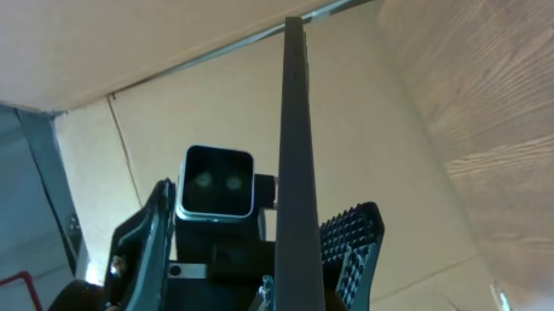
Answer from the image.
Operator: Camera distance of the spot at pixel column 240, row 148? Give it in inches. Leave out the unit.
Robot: 35.2
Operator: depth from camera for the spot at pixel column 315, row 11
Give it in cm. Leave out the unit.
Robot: 88.2
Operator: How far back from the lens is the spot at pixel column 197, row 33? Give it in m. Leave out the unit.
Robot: 0.773
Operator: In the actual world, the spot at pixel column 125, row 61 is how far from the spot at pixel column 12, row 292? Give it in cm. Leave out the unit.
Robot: 290.0
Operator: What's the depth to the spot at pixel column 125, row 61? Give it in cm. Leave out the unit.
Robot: 77.3
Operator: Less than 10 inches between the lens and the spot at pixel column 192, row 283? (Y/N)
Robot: Y.
